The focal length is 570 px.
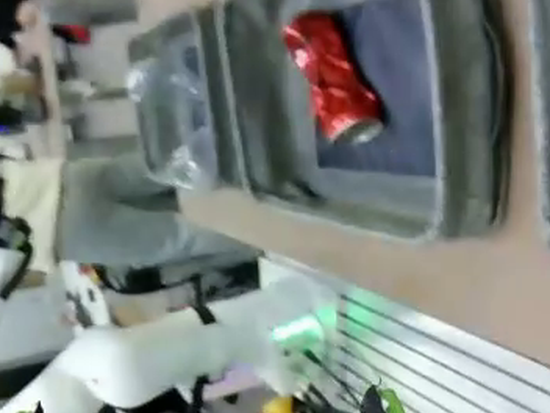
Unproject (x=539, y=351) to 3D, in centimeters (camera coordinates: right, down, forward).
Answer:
(20.5, 10.3, 39.4)

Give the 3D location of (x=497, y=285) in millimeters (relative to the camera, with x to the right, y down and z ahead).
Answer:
(178, 58, 427)

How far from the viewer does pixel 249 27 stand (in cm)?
58.3

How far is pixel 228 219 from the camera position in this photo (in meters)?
0.855

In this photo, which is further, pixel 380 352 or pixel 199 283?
pixel 199 283

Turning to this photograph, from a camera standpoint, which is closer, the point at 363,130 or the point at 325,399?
the point at 363,130

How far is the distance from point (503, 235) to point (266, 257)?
0.687 m

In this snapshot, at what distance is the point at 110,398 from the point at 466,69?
0.655m

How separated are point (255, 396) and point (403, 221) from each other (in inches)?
115.01

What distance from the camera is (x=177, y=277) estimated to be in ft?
8.265

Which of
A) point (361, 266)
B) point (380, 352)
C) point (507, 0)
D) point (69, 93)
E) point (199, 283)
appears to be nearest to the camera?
point (507, 0)

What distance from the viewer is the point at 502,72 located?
38.4cm

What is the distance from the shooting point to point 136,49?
85.3cm

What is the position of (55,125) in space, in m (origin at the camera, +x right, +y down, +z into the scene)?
(-0.848, -0.329, 2.109)

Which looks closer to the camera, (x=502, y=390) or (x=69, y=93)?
(x=502, y=390)

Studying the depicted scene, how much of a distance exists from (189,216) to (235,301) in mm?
181

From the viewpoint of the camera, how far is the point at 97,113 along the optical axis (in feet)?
10.765

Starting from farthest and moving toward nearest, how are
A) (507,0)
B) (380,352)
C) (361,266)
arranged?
(380,352)
(361,266)
(507,0)

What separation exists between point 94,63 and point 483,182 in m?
4.586

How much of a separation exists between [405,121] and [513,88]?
0.393ft

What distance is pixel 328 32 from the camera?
1.692 feet

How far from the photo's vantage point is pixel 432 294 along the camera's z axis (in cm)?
49.6

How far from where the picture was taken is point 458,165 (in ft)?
1.225
